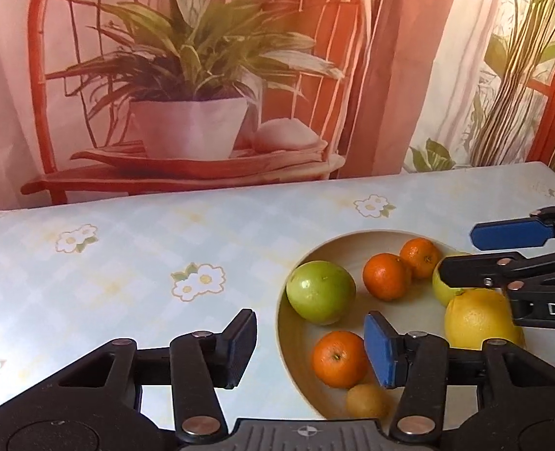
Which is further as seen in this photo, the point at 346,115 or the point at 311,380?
the point at 346,115

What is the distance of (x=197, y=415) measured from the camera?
0.064 meters

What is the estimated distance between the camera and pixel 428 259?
0.284 m

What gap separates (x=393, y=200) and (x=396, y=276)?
146mm

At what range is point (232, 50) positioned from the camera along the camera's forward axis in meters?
0.370

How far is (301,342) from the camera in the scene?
9.42 inches

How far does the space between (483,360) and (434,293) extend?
0.222 m

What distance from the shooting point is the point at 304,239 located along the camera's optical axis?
0.338 meters

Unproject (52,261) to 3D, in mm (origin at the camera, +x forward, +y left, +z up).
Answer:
(293, 210, -32)

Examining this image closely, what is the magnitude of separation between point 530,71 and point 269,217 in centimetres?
50.3

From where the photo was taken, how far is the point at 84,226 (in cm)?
33.0

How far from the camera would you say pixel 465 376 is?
84 millimetres

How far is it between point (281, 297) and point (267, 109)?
10.41 inches

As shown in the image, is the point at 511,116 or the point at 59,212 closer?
the point at 59,212

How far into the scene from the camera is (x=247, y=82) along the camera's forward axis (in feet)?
1.319

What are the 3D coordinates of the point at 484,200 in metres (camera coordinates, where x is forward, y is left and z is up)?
(0.408, -0.260, 0.032)

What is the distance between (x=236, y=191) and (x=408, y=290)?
208mm

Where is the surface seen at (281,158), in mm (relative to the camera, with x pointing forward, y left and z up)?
(483, -5, 89)

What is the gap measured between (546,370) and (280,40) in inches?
15.68

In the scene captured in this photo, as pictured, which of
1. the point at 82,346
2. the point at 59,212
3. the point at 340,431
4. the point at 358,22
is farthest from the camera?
the point at 358,22

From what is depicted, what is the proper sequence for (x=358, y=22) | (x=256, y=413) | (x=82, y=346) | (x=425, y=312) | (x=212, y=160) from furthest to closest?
(x=212, y=160) → (x=358, y=22) → (x=425, y=312) → (x=82, y=346) → (x=256, y=413)

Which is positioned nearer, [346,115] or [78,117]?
[78,117]

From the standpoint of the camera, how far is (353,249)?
0.996 ft
